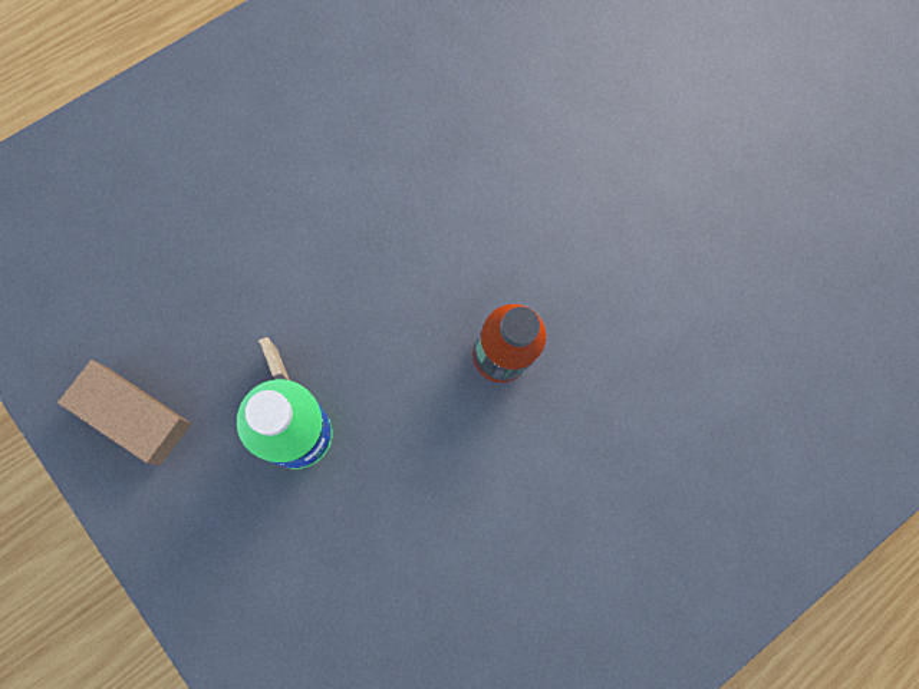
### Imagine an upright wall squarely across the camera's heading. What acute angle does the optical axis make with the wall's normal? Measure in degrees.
77°

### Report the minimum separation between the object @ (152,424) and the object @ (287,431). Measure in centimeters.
6 cm

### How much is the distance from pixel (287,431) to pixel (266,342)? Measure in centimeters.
12 cm

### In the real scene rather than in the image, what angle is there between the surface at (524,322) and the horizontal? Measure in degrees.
0°

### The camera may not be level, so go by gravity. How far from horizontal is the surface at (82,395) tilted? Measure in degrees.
0°

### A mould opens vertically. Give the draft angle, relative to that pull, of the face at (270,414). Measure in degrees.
90°

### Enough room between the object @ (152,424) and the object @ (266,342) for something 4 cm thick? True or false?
true

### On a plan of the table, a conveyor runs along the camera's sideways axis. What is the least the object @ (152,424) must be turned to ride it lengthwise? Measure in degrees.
33°

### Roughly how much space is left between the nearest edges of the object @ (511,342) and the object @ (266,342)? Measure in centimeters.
17 cm

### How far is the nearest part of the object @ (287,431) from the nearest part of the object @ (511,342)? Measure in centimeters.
14 cm

